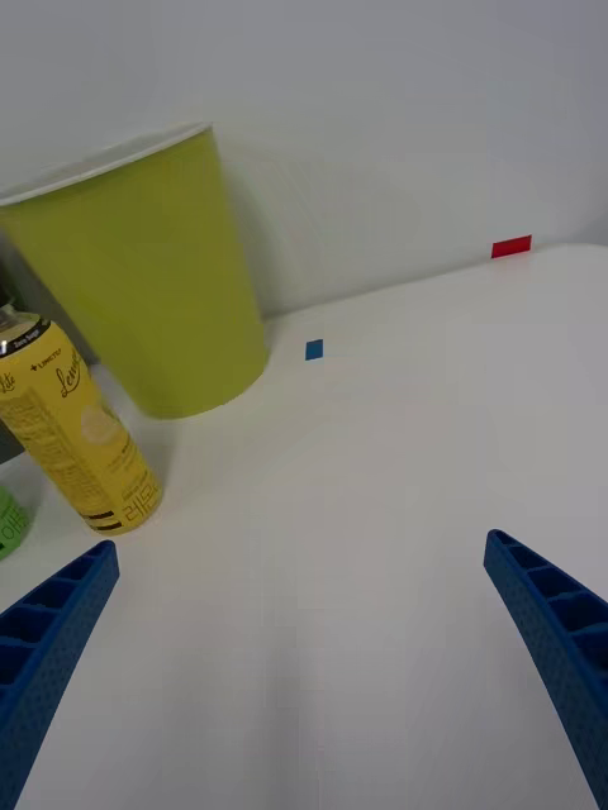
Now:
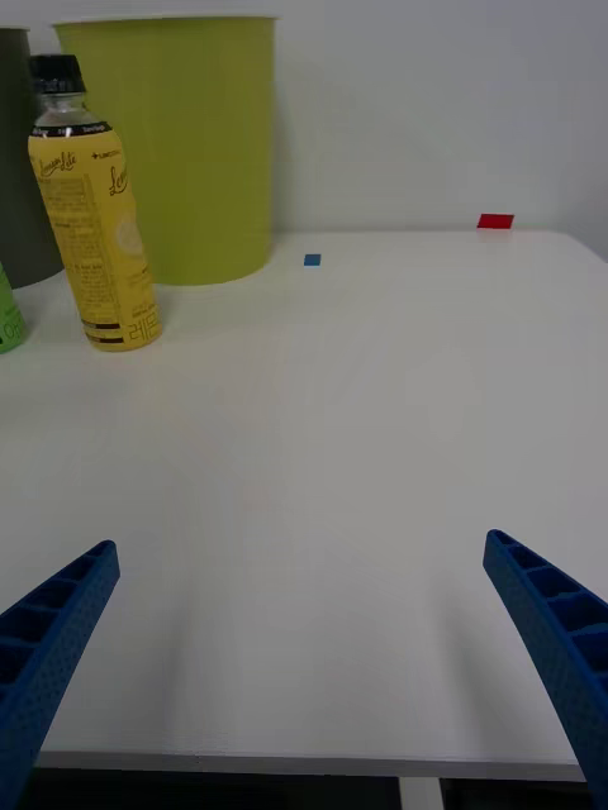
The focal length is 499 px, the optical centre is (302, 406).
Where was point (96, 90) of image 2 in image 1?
[39, 262]
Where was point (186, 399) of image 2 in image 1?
[193, 600]
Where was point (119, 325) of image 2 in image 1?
[112, 512]
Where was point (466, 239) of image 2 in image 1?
[482, 280]
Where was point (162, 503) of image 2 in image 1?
[173, 786]
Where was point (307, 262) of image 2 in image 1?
[308, 354]
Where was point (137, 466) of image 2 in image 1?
[144, 723]
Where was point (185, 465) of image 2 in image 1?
[196, 714]
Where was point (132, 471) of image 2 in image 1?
[139, 732]
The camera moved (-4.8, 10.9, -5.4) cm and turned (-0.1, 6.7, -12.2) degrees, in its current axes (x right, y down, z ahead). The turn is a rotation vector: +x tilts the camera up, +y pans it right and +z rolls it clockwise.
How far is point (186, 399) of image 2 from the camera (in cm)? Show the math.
Same point in image 1: (193, 600)
Lens distortion: small
Corrected for the turn = (193, 600) rotated by (0.1, -6.7, 12.2) degrees = (90, 572)
Shift in y = 572 - 399 = 173 px
Pixels from centre = 572 - 406 = 166 px
Depth = (focal length * move down - pixels from centre * move ahead) / shift = (499 * 10.9 - 166 * (-5.4)) / 173 = (5439.1 - (-896.4)) / 173 = 6335.5 / 173 = 36.6 cm
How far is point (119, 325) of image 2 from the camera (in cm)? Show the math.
Same point in image 1: (112, 512)
Lens distortion: small
Corrected for the turn = (112, 512) rotated by (0.1, -6.7, 12.2) degrees = (23, 466)
Shift in y = 466 - 325 = 141 px
Pixels from centre = 466 - 406 = 60 px
Depth = (focal length * move down - pixels from centre * move ahead) / shift = (499 * 10.9 - 60 * (-5.4)) / 141 = (5439.1 - (-324)) / 141 = 5763.1 / 141 = 40.9 cm
